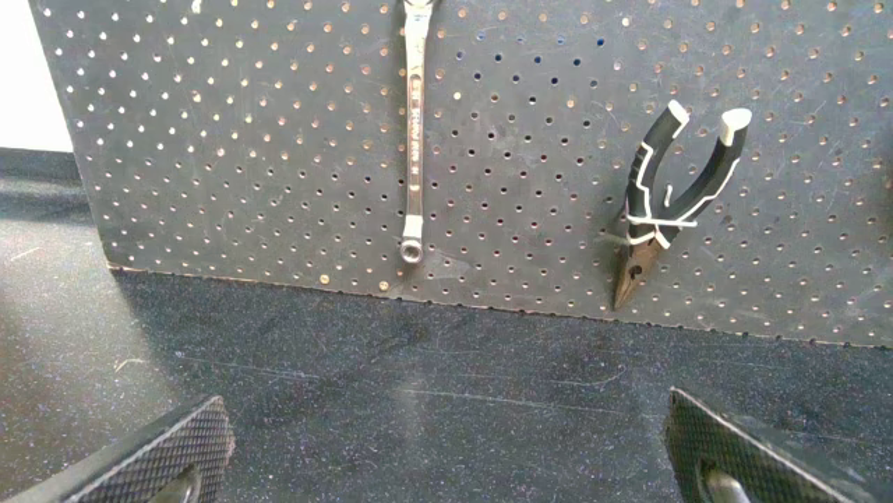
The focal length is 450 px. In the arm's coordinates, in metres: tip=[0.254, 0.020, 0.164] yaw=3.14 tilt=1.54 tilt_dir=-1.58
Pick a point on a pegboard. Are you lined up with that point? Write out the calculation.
Pegboard: at (209, 140)
Going straight down, the gripper lands: below the image
Gap right in the image ≈ -0.193 m
Gap up in the image ≈ 0.272 m
Image right, in the arm's axes = (cos(yaw), sin(yaw)) = (cos(3.14), sin(3.14)) = (-1.000, 0.002)
Image up, in the arm's axes = (-sin(yaw), cos(yaw)) = (-0.002, -1.000)
Move = gap right × image right + gap up × image up = -0.193 × (-1.000, 0.002) + 0.272 × (-0.002, -1.000) = (0.192, -0.272) m
Target = tip + move = (0.254, 0.020) + (0.192, -0.272) = (0.446, -0.252) m
Distance to move = √(0.192² + (-0.272)²) = 0.333 m
Lined up (within 0.02 m)? 0.333 ≥ 0.02, so no
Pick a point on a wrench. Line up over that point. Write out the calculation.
Wrench: at (415, 126)
Going straight down, the gripper lands: below the image
Gap right in the image ≈ -0.031 m
Gap up in the image ≈ 0.253 m
Image right, in the arm's axes = (cos(yaw), sin(yaw)) = (cos(3.14), sin(3.14)) = (-1.000, 0.002)
Image up, in the arm's axes = (-sin(yaw), cos(yaw)) = (-0.002, -1.000)
Move = gap right × image right + gap up × image up = -0.031 × (-1.000, 0.002) + 0.253 × (-0.002, -1.000) = (0.030, -0.253) m
Target = tip + move = (0.254, 0.020) + (0.030, -0.253) = (0.284, -0.233) m
Distance to move = √(0.030² + (-0.253)²) = 0.255 m
Already lined up (within 0.02 m)? 0.255 ≥ 0.02, so no
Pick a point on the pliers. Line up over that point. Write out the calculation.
Pliers: at (641, 235)
Going straight down, the gripper lands: below the image
Gap right in the image ≈ 0.131 m
Gap up in the image ≈ 0.219 m
Image right, in the arm's axes = (cos(yaw), sin(yaw)) = (cos(3.14), sin(3.14)) = (-1.000, 0.002)
Image up, in the arm's axes = (-sin(yaw), cos(yaw)) = (-0.002, -1.000)
Move = gap right × image right + gap up × image up = 0.131 × (-1.000, 0.002) + 0.219 × (-0.002, -1.000) = (-0.131, -0.219) m
Target = tip + move = (0.254, 0.020) + (-0.131, -0.219) = (0.123, -0.199) m
Distance to move = √((-0.131)² + (-0.219)²) = 0.255 m
Already lined up (within 0.02 m)? 0.255 ≥ 0.02, so no
